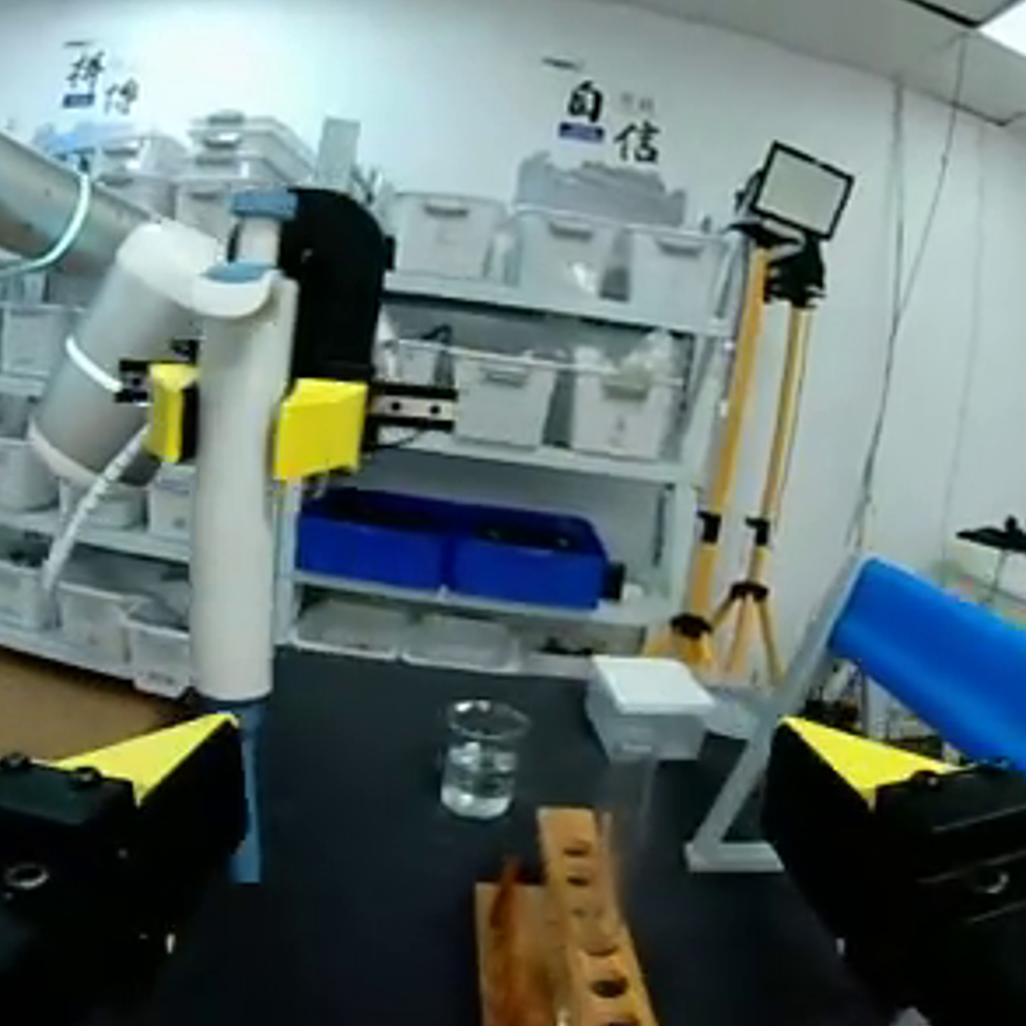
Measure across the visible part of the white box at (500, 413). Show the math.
True size ≈ 22.9 cm
Edge pixels: (497, 444), (506, 357)
Size in pixels = √((506 − 497)² + (444 − 357)²) = 87 px
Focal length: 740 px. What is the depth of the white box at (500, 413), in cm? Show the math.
Distance from the camera = focal length × true size / size in pixels = 740 × 22.9 / 87 = 194.8 cm
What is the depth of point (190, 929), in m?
0.361
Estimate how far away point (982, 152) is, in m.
2.510
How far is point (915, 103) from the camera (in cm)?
246.6
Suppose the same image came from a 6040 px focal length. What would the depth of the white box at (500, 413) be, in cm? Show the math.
Distance from the camera = focal length × true size / size in pixels = 6040 × 22.9 / 87 = 1589.8 cm
